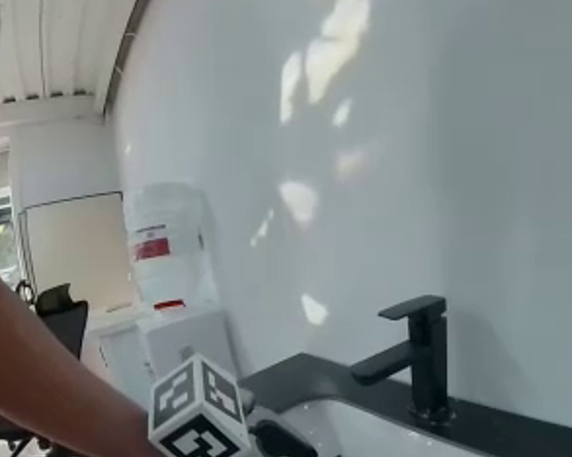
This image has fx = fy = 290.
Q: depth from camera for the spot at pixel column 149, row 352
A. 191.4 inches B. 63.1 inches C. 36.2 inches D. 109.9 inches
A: C
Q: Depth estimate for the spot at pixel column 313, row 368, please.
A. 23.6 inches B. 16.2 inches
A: A
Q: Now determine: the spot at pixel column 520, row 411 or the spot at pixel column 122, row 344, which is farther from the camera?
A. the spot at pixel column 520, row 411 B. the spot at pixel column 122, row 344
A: B
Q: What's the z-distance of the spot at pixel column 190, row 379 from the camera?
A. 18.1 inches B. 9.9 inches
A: B
